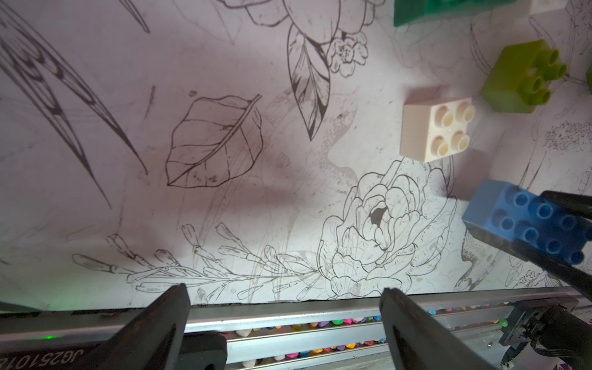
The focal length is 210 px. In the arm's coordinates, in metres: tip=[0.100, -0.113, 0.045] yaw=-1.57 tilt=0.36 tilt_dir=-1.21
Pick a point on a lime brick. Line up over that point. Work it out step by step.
Lime brick: pixel (529, 66)
Spot straight below the gripper: (265, 245)
Gap right in the picture ≈ 0.168 m
Gap up in the picture ≈ 0.100 m
Picture right, in the arm's axes = (cos(yaw), sin(yaw)) = (cos(-1.57), sin(-1.57)) = (0.001, -1.000)
Picture up, in the arm's axes = (-sin(yaw), cos(yaw)) = (1.000, 0.001)
Move = gap right × picture right + gap up × picture up = 0.168 × (0.001, -1.000) + 0.100 × (1.000, 0.001) = (0.100, -0.168) m
Goal = tip + move = (0.100, -0.113) + (0.100, -0.168) = (0.200, -0.281) m
Distance to move = √(0.100² + (-0.168)²) = 0.196 m
Lined up to begin with (within 0.02 m)? 0.196 ≥ 0.02, so no
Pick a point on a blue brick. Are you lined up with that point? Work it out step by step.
Blue brick: pixel (506, 212)
Spot straight below the gripper: (265, 245)
Gap right in the picture ≈ 0.152 m
Gap up in the picture ≈ 0.016 m
Picture right, in the arm's axes = (cos(yaw), sin(yaw)) = (cos(-1.57), sin(-1.57)) = (0.001, -1.000)
Picture up, in the arm's axes = (-sin(yaw), cos(yaw)) = (1.000, 0.001)
Move = gap right × picture right + gap up × picture up = 0.152 × (0.001, -1.000) + 0.016 × (1.000, 0.001) = (0.016, -0.152) m
Goal = tip + move = (0.100, -0.113) + (0.016, -0.152) = (0.116, -0.265) m
Distance to move = √(0.016² + (-0.152)²) = 0.153 m
Lined up (within 0.02 m)? 0.153 ≥ 0.02, so no
